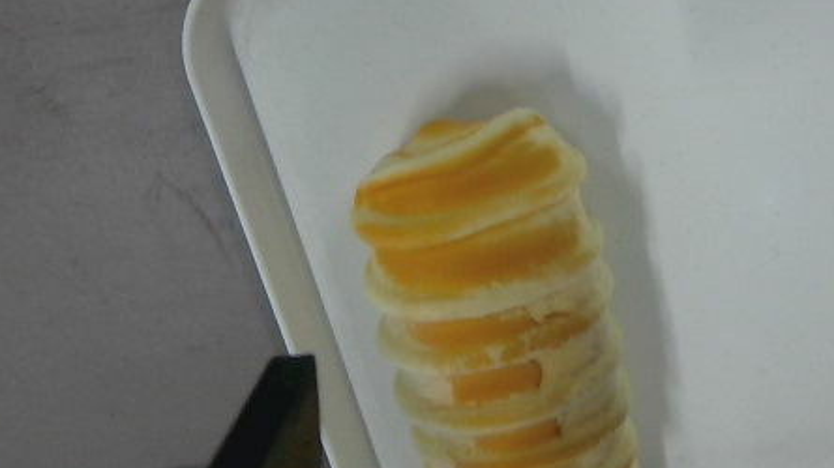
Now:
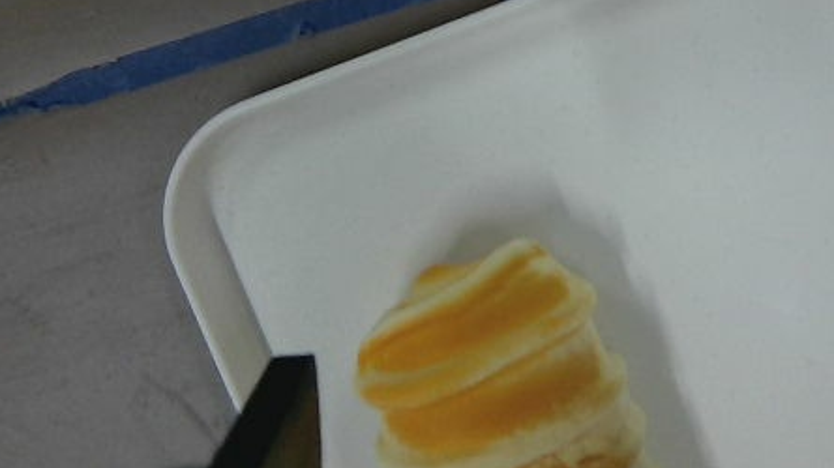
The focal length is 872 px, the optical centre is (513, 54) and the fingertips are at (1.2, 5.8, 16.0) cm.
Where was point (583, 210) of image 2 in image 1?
[587, 84]
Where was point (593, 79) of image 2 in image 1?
out of view
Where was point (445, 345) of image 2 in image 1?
[437, 198]
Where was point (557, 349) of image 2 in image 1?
[541, 216]
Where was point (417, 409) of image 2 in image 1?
[404, 251]
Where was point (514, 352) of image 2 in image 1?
[501, 215]
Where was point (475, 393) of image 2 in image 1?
[460, 246]
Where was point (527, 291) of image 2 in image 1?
[521, 159]
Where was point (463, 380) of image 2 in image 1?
[450, 233]
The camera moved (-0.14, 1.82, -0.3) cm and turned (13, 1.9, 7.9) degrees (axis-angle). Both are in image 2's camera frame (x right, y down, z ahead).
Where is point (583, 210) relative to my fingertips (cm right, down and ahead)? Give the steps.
Same point in image 1: (587, 84)
Lens distortion: small
Without the rotation = (587, 84) rotated by (-13, -1.9, -7.9) degrees = (577, 277)
Shift in y = 277 - 210 = 67 px
Pixels from centre = 277 - 54 = 223 px
Depth = (focal length * move down - pixels from centre * move ahead) / shift = (872 * 1.82 - 223 * (-0.3)) / 67 = (1587.04 - (-66.9)) / 67 = 1653.94 / 67 = 24.7 cm
Right of the camera = (x - centre x) * depth / focal length = (583 - 513) * 24.7 / 872 = 2.0 cm
Down from the camera = (y - centre y) * depth / focal length = (210 - 54) * 24.7 / 872 = 4.4 cm
Offset = (right, down, depth) - fingertips = (2.0, 4.4, 24.7) - (1.2, 5.8, 16.0) = (0.8, -1.4, 8.7) cm
If I closed now, would that point be between the fingertips? no
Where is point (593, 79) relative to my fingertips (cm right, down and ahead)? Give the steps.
Same point in image 1: out of view, so can't triangulate
Estimated depth ~ 24.1 cm
Right of the camera = (x - centre x) * depth / focal length = (593 - 513) * 24.1 / 872 = 2.2 cm
Down from the camera = (y - centre y) * depth / focal length = (79 - 54) * 24.1 / 872 = 0.7 cm
Offset = (right, down, depth) - fingertips = (2.2, 0.7, 24.1) - (1.2, 5.8, 16.0) = (1.0, -5.1, 8.1) cm
If I closed now, would that point be between the fingertips? no
